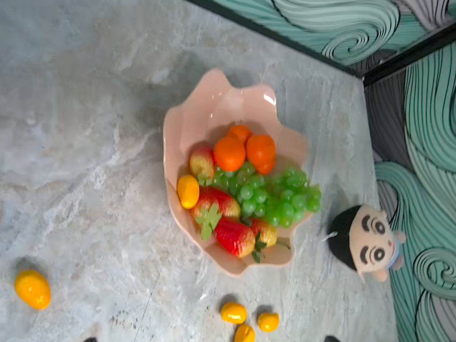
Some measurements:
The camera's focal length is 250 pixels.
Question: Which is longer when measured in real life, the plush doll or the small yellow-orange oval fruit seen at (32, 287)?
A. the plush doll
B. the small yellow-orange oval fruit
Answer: A.

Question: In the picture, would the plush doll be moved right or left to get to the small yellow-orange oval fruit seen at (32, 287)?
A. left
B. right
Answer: A.

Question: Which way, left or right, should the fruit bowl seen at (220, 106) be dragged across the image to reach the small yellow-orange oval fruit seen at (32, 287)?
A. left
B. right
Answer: A.

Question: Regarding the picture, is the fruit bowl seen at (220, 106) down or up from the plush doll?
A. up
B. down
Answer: A.

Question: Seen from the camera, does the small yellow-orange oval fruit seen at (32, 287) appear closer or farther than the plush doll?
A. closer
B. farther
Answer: A.

